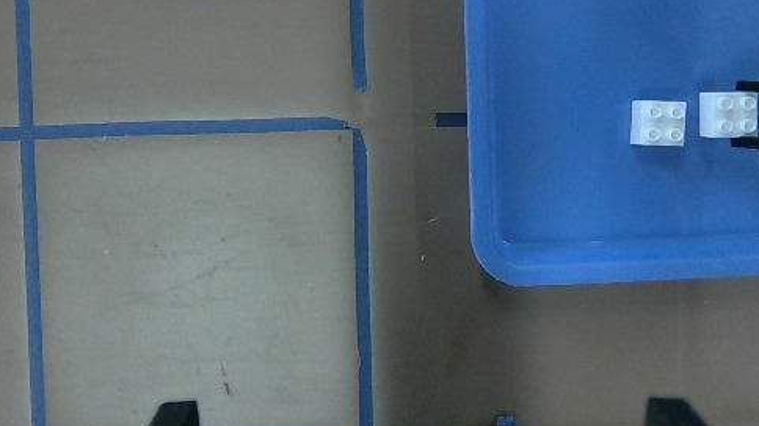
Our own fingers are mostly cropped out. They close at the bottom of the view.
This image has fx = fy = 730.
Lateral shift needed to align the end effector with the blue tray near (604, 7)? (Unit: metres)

Right: 0.157 metres.

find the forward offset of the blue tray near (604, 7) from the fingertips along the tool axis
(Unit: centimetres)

39.1 centimetres.

